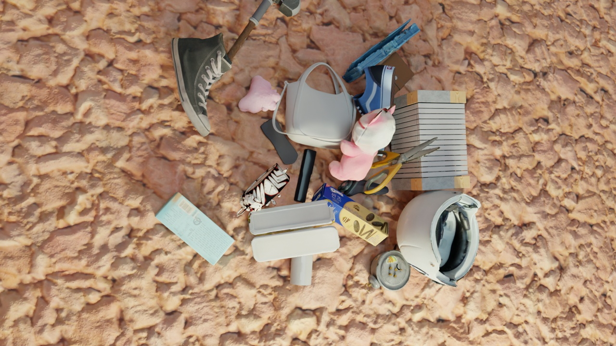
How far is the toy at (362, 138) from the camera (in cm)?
107.0
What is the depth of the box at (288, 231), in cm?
104.7
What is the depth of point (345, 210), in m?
1.088
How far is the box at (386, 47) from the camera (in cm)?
117.8
